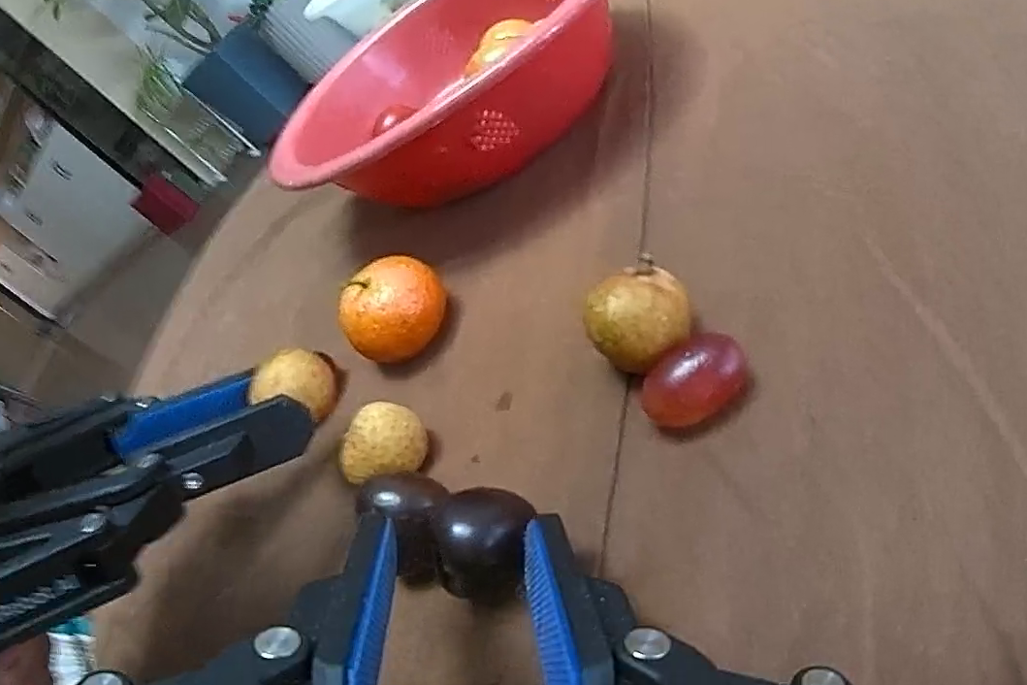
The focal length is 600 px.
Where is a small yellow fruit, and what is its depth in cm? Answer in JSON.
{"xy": [385, 437], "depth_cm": 17.0}
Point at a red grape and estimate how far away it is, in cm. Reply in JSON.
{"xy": [697, 375], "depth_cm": 12.2}
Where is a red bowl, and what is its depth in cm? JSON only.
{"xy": [477, 130], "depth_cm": 19.6}
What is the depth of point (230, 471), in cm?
15.1
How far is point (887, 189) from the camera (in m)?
0.125
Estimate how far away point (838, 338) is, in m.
0.118
